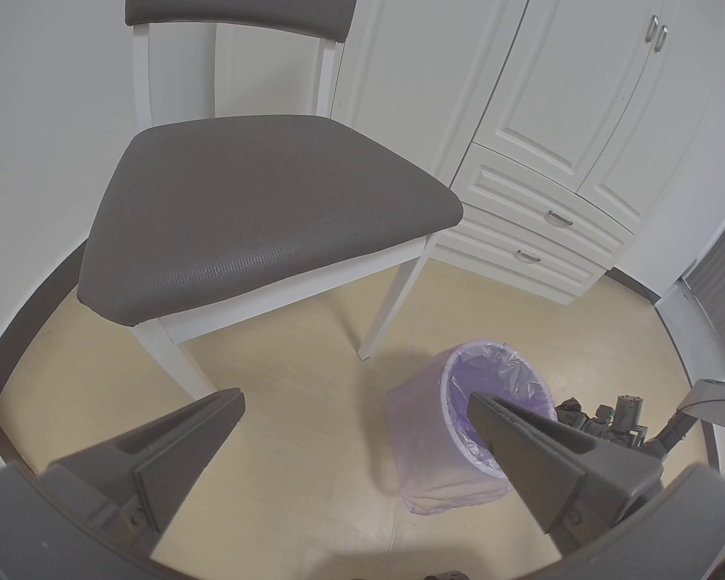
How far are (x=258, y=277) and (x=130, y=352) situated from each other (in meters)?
0.572

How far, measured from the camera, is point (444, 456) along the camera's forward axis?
29.7cm

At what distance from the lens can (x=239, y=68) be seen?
49.8cm

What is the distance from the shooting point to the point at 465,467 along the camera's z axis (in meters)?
0.280

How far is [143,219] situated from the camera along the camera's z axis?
144mm

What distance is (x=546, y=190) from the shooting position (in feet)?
2.068

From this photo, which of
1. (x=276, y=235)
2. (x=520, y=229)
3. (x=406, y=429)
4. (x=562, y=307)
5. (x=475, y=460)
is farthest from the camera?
(x=562, y=307)

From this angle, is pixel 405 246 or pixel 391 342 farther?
pixel 391 342

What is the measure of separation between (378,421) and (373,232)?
456 millimetres

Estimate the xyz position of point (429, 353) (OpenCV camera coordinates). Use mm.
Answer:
(184, 173, 665)

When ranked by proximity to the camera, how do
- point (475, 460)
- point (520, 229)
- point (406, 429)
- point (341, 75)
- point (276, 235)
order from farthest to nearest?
point (520, 229), point (341, 75), point (406, 429), point (475, 460), point (276, 235)

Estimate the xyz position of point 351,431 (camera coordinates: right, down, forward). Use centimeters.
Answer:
(-2.1, 29.7, 48.6)

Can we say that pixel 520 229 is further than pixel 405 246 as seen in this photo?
Yes

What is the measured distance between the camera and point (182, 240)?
0.142 m

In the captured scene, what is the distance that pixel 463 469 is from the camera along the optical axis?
282 millimetres

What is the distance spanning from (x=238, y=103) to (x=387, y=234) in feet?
2.430

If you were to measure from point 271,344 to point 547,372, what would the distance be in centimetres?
86.2

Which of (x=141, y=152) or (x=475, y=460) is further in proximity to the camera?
(x=475, y=460)

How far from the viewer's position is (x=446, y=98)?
52.1cm

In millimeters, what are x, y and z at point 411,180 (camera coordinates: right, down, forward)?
(62, -133, 287)

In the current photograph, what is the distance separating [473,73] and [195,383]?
83.2 cm

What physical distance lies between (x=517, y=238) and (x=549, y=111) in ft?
1.412

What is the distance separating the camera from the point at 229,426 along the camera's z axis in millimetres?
84
